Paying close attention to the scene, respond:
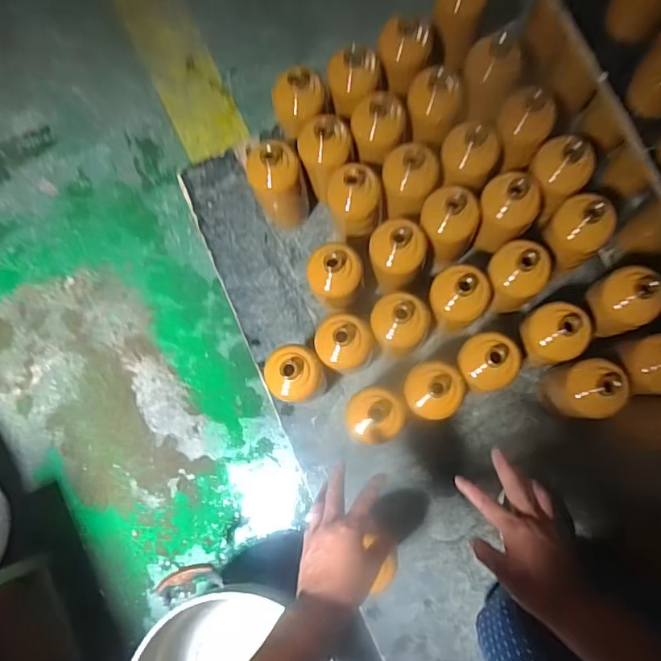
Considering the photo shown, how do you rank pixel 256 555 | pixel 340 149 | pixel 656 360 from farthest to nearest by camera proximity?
pixel 256 555, pixel 340 149, pixel 656 360

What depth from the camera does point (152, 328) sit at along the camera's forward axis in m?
1.023

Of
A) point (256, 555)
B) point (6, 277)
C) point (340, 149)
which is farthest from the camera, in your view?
point (6, 277)

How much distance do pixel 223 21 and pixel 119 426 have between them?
85.6 centimetres

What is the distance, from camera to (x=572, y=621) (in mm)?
400

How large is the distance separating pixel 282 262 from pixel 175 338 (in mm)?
282

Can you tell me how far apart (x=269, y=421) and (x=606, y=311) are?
0.608 m

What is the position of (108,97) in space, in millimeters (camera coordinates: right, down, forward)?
(-463, -482, 1091)

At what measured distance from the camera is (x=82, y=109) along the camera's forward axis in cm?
109.1

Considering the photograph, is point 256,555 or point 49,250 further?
point 49,250

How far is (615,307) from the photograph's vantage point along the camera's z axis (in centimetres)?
67.8

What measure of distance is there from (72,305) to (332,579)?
83.4cm

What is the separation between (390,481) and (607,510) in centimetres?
33.4

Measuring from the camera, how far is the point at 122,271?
1.039 meters

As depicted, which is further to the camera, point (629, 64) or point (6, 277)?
point (6, 277)

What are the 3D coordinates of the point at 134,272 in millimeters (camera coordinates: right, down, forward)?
(-400, -115, 1040)

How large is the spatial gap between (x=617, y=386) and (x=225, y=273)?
638 mm

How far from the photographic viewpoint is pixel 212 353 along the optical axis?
997 millimetres

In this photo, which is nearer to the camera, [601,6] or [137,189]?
[601,6]

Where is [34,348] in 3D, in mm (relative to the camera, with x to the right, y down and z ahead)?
(-608, 39, 1042)

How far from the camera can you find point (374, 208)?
753mm

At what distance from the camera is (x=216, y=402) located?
0.979 m

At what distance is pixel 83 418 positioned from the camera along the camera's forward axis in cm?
99.7
